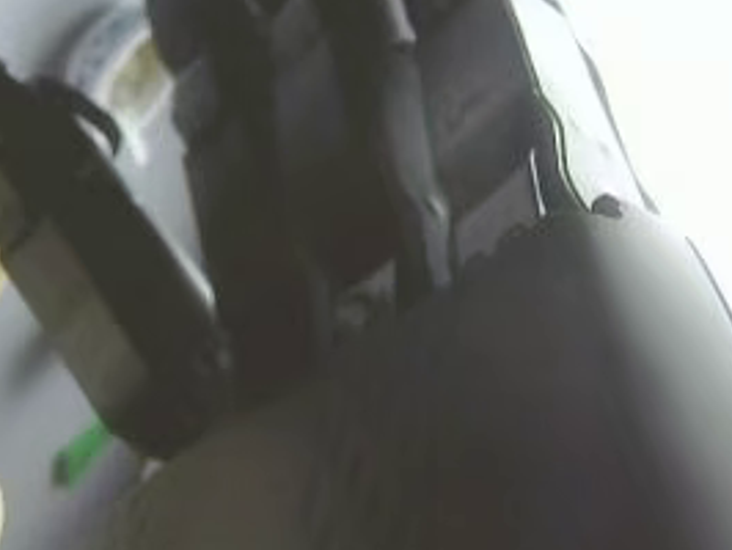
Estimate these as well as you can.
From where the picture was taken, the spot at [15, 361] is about 36.2 cm away.
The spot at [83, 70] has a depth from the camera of 24.7 cm.
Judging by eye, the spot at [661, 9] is 32.9 cm from the camera.
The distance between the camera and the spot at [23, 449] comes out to 43.5 cm.
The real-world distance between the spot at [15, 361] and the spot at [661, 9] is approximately 28.1 cm.
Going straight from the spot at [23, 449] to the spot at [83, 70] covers 25.4 cm.
